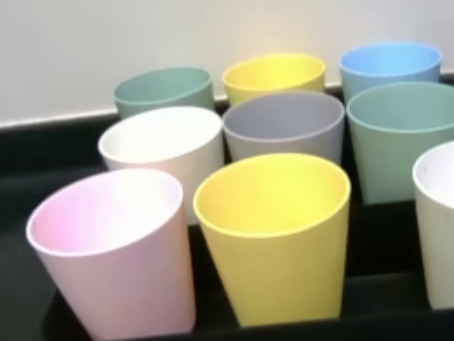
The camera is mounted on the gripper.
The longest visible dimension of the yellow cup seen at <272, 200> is 88 mm.
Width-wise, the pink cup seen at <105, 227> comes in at 68 mm.
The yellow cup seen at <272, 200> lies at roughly 308 mm from the camera.
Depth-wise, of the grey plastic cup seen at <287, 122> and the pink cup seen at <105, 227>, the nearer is the pink cup.
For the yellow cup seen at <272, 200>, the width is 63 mm.
